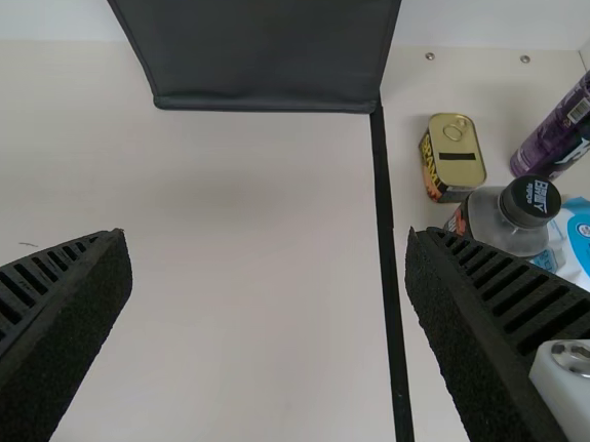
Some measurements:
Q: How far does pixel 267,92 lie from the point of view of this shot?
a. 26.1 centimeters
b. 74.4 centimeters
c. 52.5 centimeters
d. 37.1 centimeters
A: c. 52.5 centimeters
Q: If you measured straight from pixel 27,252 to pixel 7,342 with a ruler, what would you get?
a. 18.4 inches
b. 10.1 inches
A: a. 18.4 inches
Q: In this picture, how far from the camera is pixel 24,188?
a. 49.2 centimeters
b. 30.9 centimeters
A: a. 49.2 centimeters
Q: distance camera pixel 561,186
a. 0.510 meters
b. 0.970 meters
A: a. 0.510 meters
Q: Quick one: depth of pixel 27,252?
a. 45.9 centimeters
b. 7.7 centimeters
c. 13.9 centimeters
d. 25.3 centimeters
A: a. 45.9 centimeters
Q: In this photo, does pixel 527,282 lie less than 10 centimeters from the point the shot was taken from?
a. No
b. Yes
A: b. Yes
